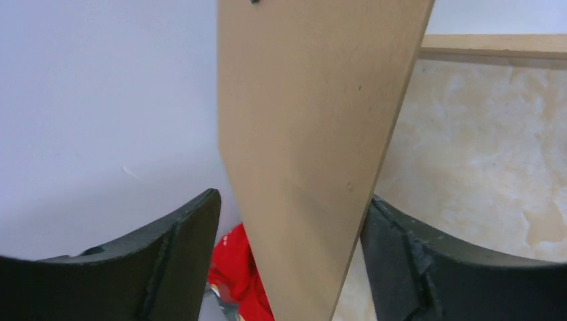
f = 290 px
Point (x=546, y=200) appears at a camera distance of 10 inches.
From where the picture was taken, point (x=333, y=182) is about 6 inches away.
In this photo, of point (x=239, y=241) and point (x=501, y=151), the one closer to the camera is point (x=501, y=151).
Relative to the camera, point (x=44, y=69) sits at a depth of 16 inches.
Seen from the camera, point (x=445, y=51) lies at a depth of 13 inches.
Seen from the camera, point (x=214, y=136) lies at a depth of 23 inches.
